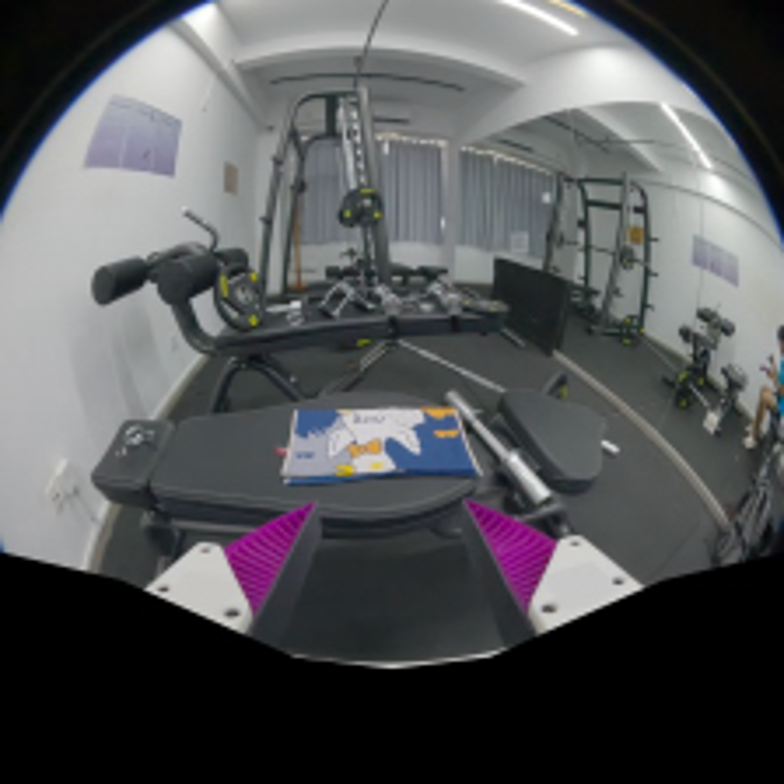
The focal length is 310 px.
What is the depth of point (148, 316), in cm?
127.3
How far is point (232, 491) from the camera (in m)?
0.470
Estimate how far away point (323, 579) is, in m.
0.867
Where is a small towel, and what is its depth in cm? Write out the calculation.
Location: (376, 439)
Edge pixels: (288, 446), (467, 446)
Size in the image = 467 - 288 = 179 px
Actual size ~ 35.7 cm
Depth = focal length * actual size / size in the image = 310 * 35.7 / 179 = 61.8 cm
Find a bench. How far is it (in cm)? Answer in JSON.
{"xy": [306, 334], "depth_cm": 102.5}
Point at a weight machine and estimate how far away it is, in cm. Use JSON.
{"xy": [358, 208], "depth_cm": 199.5}
